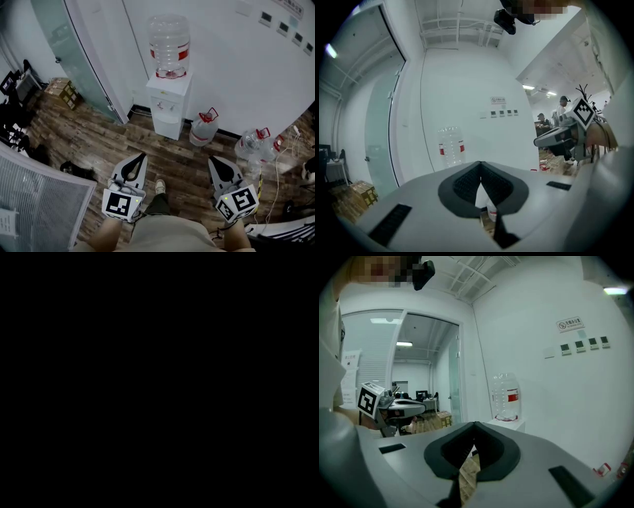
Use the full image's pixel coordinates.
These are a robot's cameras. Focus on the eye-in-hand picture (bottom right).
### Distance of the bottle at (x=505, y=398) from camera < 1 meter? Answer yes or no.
Yes.

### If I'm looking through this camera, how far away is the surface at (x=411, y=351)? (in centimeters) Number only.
325

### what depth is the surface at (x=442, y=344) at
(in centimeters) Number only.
327

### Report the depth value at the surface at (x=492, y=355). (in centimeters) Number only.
104

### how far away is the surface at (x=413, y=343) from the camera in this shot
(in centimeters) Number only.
302

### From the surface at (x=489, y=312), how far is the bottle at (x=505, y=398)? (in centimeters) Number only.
133

